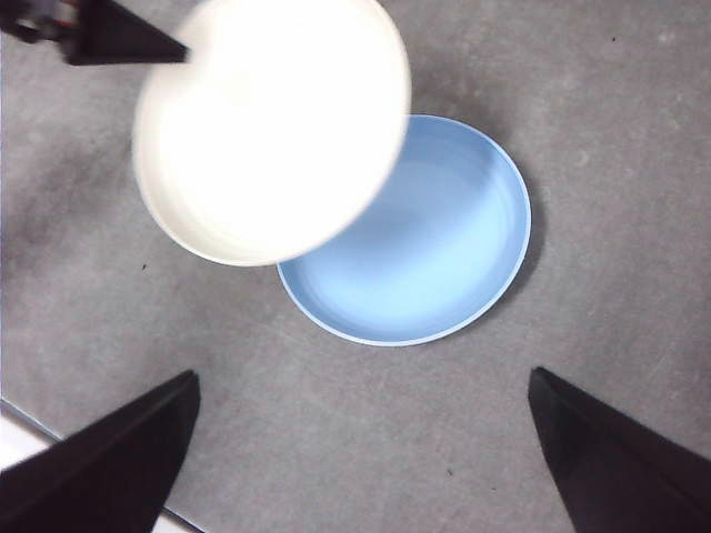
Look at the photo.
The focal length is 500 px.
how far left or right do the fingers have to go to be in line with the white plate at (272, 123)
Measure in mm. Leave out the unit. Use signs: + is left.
+62

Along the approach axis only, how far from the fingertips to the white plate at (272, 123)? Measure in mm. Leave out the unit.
245

